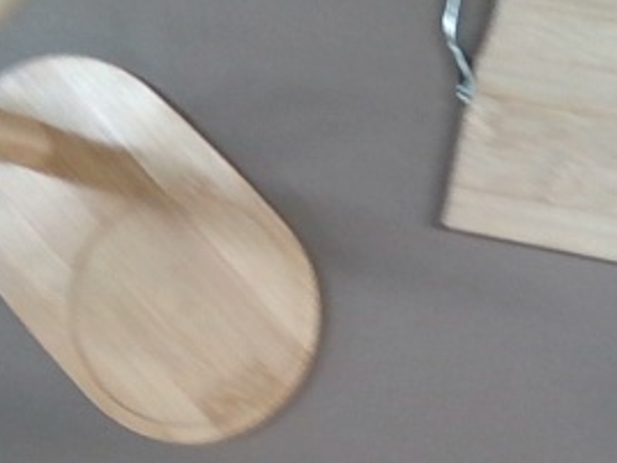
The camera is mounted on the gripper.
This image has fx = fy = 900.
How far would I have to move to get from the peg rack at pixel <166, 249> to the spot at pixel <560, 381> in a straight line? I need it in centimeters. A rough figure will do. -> roughly 21 cm
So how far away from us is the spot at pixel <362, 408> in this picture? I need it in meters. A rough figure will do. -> roughly 0.46 m
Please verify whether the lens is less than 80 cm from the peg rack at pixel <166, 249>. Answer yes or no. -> yes
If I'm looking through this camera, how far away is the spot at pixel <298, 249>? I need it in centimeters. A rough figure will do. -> roughly 45 cm
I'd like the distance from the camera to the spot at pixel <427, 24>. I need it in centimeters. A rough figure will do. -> roughly 46 cm
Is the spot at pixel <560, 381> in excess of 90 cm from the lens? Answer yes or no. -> no
